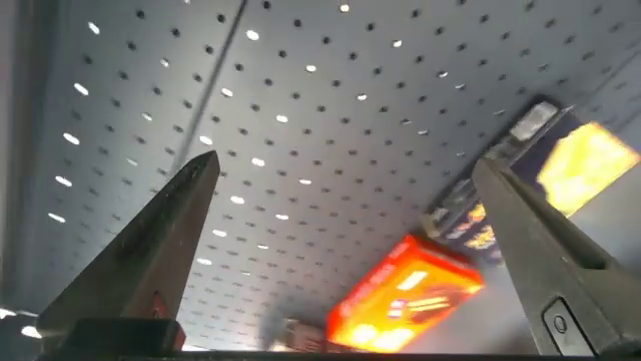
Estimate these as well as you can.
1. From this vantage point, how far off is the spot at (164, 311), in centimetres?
9 cm.
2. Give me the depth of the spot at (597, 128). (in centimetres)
The camera is 27 cm from the spot at (597, 128).
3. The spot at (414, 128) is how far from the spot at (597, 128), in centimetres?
It's about 15 cm.
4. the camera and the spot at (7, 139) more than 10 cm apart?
yes
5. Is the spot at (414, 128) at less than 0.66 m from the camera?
yes
